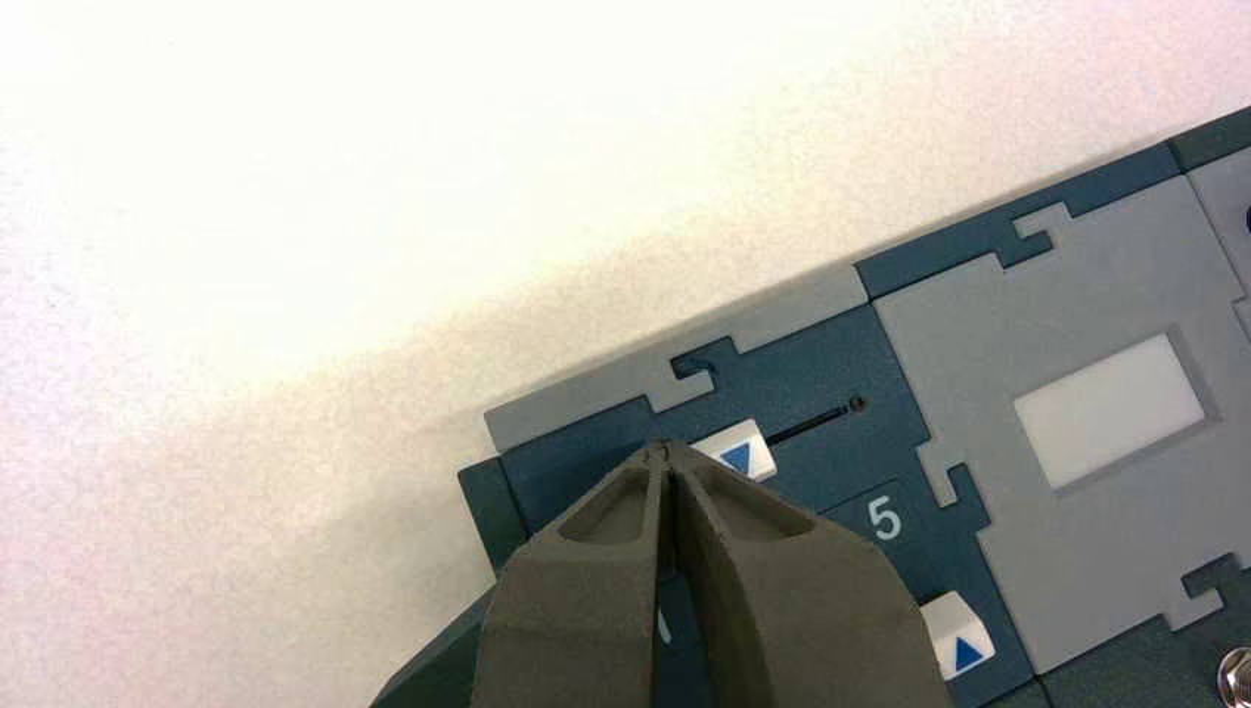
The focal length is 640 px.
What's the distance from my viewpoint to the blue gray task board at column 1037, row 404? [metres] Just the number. 0.161
